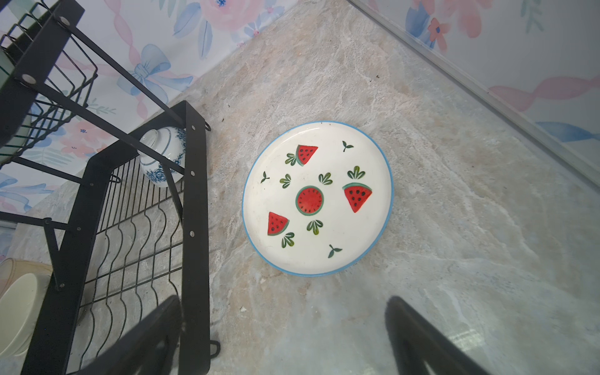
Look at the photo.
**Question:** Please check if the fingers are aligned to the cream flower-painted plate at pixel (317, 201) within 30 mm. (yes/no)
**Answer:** No.

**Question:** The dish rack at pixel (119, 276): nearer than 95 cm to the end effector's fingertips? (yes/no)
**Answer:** Yes.

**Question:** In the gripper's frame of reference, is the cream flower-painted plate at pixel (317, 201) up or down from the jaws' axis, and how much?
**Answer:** 5.6 cm down.

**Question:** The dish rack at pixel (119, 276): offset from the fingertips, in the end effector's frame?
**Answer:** 30.2 cm left, then 22.9 cm down, then 22.3 cm forward.

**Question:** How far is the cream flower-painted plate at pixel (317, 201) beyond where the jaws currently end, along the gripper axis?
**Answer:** About 18.5 cm.

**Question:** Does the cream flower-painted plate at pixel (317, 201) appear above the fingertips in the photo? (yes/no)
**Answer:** Yes.

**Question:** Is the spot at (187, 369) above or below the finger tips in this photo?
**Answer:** Below.

